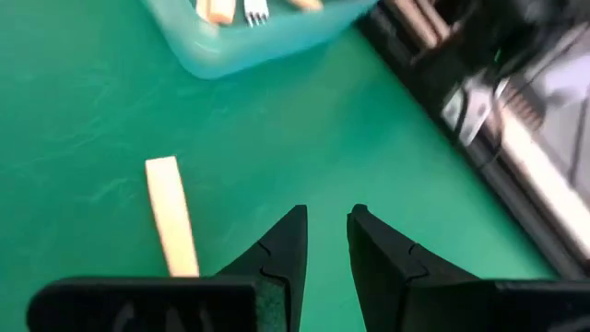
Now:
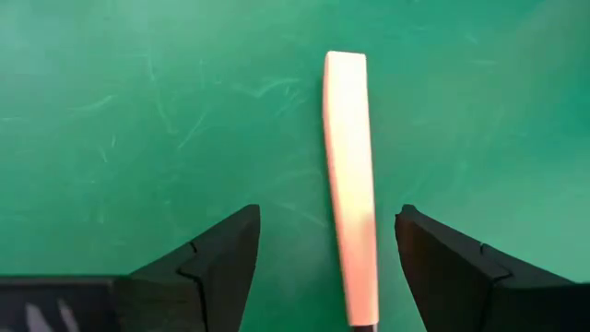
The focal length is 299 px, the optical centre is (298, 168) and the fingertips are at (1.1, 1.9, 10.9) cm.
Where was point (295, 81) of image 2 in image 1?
[126, 181]
